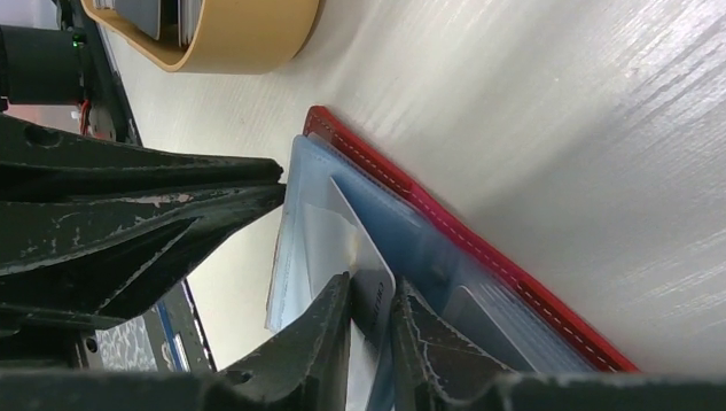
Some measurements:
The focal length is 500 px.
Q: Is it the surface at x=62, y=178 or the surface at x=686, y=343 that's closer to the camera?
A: The surface at x=686, y=343
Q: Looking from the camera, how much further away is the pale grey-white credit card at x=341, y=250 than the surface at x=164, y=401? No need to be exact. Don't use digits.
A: One hundred thirty millimetres
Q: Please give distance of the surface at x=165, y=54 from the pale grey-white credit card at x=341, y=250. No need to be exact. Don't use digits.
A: One hundred millimetres
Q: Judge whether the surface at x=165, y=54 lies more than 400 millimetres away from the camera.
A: No
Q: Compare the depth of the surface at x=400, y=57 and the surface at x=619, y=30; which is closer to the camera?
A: The surface at x=619, y=30
